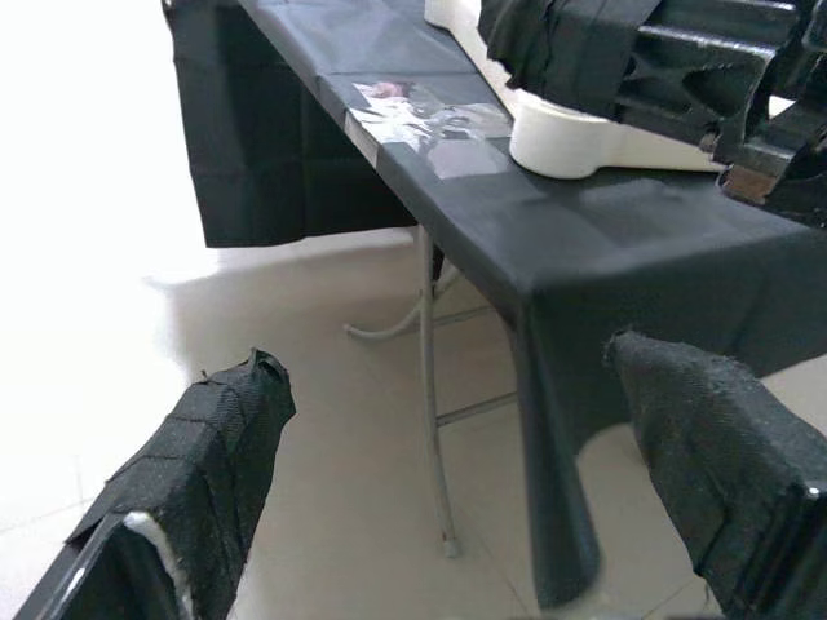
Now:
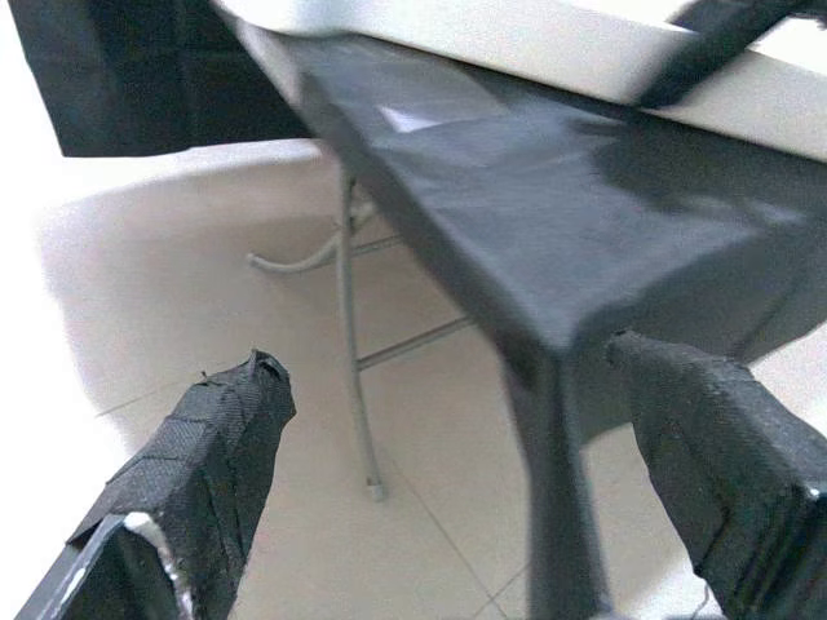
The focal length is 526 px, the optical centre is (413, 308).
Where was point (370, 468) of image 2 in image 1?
[445, 523]
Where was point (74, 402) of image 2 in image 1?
hidden
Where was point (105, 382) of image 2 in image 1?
hidden
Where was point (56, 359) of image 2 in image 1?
hidden
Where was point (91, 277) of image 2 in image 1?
[217, 340]
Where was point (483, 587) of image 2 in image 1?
out of view
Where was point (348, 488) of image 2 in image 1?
[423, 539]
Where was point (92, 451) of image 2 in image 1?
hidden
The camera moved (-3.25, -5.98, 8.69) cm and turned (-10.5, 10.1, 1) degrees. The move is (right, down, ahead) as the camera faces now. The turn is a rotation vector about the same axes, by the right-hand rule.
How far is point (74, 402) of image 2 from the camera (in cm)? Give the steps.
Match in image 1: hidden, so can't triangulate
Depth by eye ≈ 78.5 cm
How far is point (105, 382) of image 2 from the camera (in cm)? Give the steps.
Match in image 1: hidden, so can't triangulate
Depth by eye ≈ 81.1 cm
